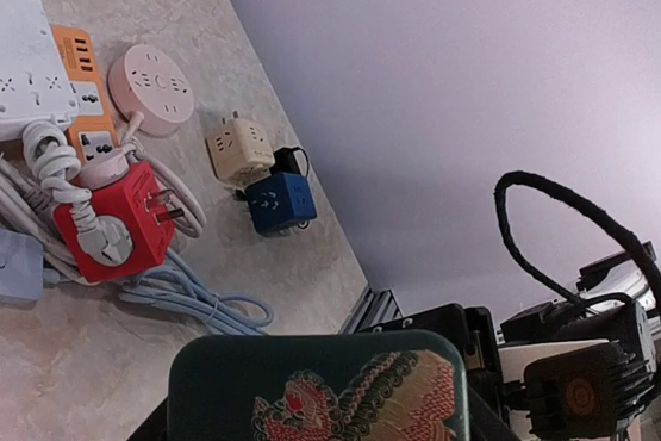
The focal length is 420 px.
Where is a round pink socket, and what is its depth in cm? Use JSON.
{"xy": [150, 87], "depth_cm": 39.8}
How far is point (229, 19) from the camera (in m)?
0.688
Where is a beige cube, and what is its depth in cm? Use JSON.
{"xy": [239, 147], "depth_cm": 46.9}
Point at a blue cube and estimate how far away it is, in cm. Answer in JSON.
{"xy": [279, 203], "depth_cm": 50.1}
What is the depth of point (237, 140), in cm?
47.1
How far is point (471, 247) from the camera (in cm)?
72.9
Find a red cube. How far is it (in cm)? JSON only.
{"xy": [148, 237], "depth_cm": 25.4}
